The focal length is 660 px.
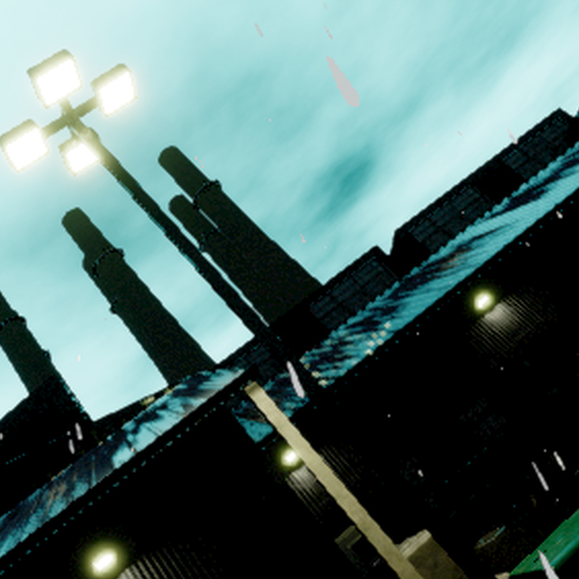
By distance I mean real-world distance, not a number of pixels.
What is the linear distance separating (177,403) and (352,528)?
10.9 m

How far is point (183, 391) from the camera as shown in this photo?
15442 millimetres

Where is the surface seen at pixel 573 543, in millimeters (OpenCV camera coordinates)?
(2641, 2424, 7181)

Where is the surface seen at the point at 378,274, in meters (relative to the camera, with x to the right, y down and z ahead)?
(3.63, -0.76, 30.15)

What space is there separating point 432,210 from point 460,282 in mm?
12603

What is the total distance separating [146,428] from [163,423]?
4.08 ft

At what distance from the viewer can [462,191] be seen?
32277 millimetres

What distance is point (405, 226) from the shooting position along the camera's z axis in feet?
102

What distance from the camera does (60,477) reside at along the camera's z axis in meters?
15.6

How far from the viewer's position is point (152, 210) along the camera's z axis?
9.38m

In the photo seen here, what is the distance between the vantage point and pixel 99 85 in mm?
10083

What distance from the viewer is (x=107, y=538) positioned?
16.1 metres

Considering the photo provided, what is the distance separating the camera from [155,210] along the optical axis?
938cm

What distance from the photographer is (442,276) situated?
22039 millimetres

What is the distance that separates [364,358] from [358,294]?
1143cm

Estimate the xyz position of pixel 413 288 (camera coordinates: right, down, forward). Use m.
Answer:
(3.91, -0.11, 23.22)

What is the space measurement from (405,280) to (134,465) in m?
16.7

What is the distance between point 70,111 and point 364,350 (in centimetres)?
1174
